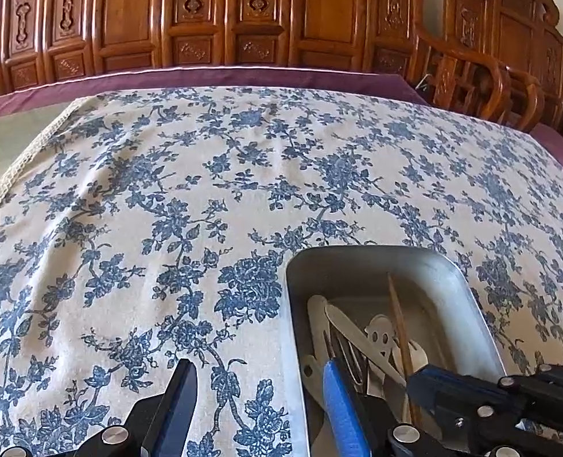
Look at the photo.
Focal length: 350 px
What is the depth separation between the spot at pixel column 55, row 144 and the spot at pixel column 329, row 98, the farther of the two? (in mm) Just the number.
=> 184
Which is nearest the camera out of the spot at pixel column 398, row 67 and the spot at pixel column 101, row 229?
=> spot at pixel column 101, row 229
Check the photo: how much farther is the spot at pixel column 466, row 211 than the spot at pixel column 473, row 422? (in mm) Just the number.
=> 255
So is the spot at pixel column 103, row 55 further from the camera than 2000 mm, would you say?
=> nope
